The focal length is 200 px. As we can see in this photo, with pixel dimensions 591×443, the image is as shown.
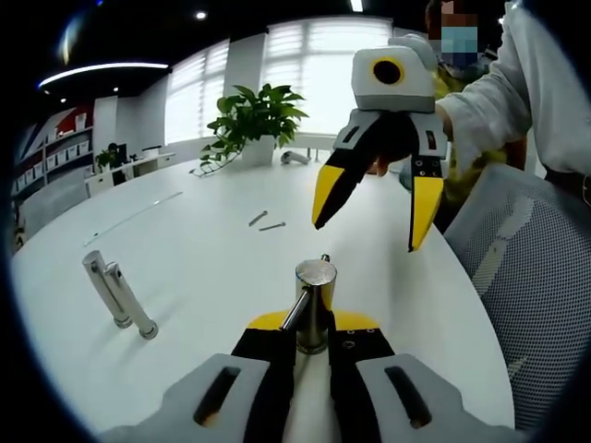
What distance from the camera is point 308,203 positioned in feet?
1.19

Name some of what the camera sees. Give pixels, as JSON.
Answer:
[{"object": "metal pin", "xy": [296, 309]}, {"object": "windows", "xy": [305, 75]}]

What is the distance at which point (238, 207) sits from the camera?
33.2cm

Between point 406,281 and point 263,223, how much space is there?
0.20 meters

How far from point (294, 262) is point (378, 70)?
0.648ft

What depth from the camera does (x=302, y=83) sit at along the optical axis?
1.96m

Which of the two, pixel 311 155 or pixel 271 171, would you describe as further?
pixel 311 155

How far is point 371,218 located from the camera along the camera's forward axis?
31.5 centimetres

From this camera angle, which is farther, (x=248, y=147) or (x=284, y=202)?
(x=248, y=147)

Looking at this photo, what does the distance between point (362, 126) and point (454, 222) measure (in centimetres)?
23.4

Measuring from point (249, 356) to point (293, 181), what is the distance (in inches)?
19.37

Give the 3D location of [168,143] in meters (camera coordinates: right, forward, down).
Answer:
(-2.840, 2.910, -1.638)

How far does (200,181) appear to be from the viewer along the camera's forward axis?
0.52 meters

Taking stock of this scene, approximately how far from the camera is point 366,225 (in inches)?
11.25

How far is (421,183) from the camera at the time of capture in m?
0.11

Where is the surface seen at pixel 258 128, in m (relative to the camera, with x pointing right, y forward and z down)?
(-0.194, 0.655, -0.363)

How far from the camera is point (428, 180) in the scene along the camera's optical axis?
106 millimetres

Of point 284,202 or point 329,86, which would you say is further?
point 329,86
